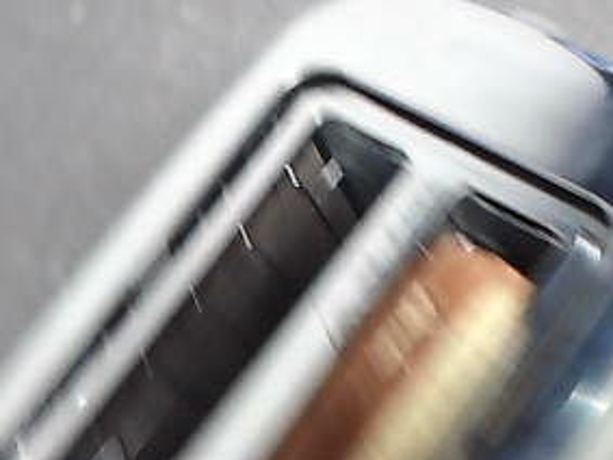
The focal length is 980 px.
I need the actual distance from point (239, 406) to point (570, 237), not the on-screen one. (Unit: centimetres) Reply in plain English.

The estimated distance from point (570, 237) to point (239, 406) is 10.5 cm.

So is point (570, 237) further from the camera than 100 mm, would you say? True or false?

true

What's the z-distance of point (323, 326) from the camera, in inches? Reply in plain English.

Point (323, 326) sits 11.2 in from the camera.

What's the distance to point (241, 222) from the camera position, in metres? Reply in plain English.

The camera is separated from point (241, 222) by 0.312 m.

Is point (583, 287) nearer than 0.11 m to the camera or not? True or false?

false

